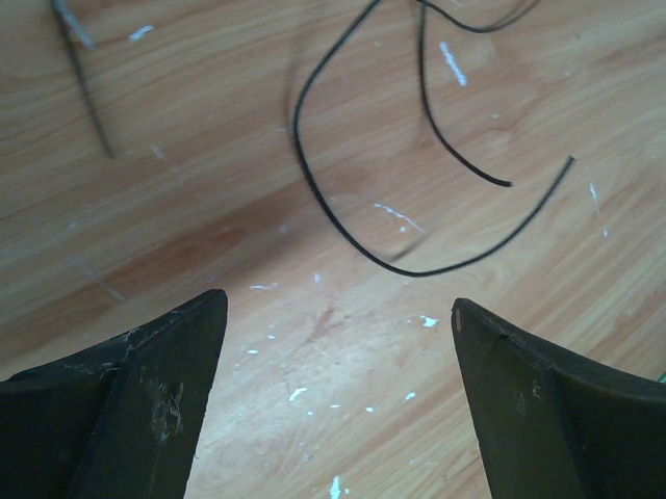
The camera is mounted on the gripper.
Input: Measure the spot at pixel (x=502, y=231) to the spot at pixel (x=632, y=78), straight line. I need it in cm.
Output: Looks like 16.3cm.
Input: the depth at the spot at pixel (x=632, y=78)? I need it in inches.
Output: Estimated at 11.4in.
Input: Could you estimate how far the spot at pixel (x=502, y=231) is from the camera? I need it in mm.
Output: About 249mm from the camera.
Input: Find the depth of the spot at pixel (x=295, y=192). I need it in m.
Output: Estimated at 0.192m.
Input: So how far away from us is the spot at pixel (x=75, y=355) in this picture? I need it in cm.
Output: Around 8.8cm.
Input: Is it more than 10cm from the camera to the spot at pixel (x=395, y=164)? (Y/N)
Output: Y
